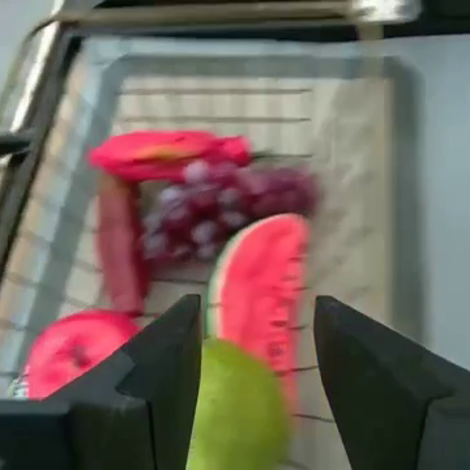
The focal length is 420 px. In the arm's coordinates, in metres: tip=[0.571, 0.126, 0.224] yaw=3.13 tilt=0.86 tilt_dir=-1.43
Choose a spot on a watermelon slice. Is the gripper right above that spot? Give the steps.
Watermelon slice: pixel (264, 282)
Where the gripper would land: (281, 387)
Error right in the image ≈ -0.007 m
Error up in the image ≈ 0.062 m
Image right, in the arm's axes = (cos(yaw), sin(yaw)) = (cos(3.13), sin(3.13)) = (-1.000, 0.012)
Image up, in the arm's axes = (-sin(yaw), cos(yaw)) = (-0.012, -1.000)
Move = error right · image right + error up · image up = -0.007 · (-1.000, 0.012) + 0.062 · (-0.012, -1.000) = (0.006, -0.062) m
Goal = tip + move = (0.571, 0.126) + (0.006, -0.062) = (0.577, 0.064) m
Length of the move = √(0.006² + (-0.062)²) = 0.062 m
Lined up (within 0.02 m)? 0.062 ≥ 0.02, so no
